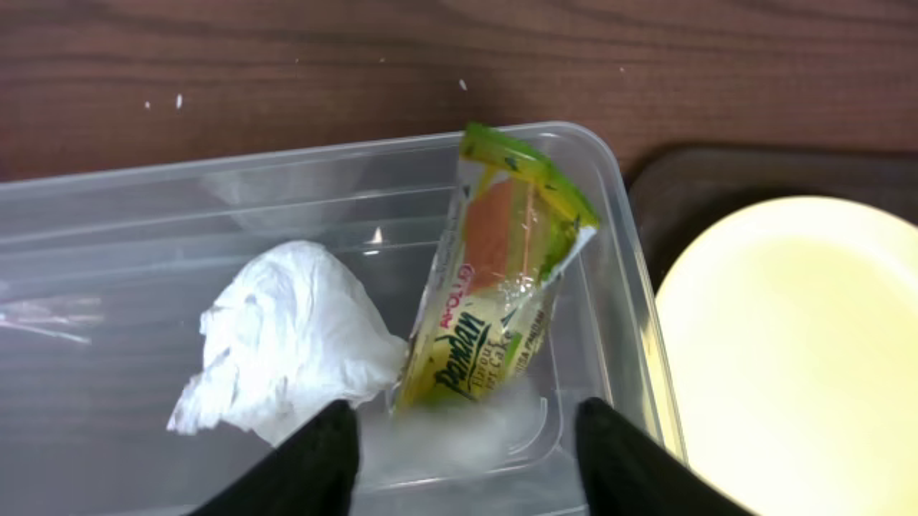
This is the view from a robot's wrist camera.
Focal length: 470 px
Input: Advance the TCP 300 millimetres along its approach direction: would it remain short of the yellow plate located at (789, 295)? Return a boolean.
Output: False
Input: How much lateral travel brings the tool tip in line with the yellow plate?
Output: It comes to 172 millimetres to the right.
